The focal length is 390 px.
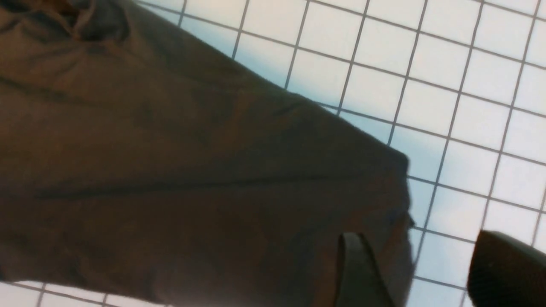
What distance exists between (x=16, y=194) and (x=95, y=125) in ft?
0.250

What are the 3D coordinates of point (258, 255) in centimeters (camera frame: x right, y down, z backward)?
(-1.8, 7.3, -30.0)

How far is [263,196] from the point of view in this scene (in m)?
0.301

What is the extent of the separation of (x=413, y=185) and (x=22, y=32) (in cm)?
32.2

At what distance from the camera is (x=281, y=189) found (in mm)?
302

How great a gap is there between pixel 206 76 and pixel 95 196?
0.123m

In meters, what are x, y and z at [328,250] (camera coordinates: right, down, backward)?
(0.037, 0.071, -0.304)

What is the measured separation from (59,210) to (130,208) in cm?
5.1

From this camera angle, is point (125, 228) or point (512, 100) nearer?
point (125, 228)

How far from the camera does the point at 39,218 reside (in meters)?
0.288

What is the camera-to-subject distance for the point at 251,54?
0.307 m

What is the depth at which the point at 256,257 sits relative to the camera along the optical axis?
11.81 inches

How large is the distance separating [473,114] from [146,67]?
0.860ft

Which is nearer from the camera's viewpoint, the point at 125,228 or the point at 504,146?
the point at 125,228

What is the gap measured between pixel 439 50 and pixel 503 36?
0.055 metres

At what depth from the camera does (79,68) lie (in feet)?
0.957

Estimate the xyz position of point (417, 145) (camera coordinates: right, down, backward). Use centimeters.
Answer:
(11.1, -1.3, -31.5)

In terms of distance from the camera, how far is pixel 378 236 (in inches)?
12.08

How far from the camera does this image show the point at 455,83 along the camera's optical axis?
0.316 m

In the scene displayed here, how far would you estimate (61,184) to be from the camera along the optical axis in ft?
0.950
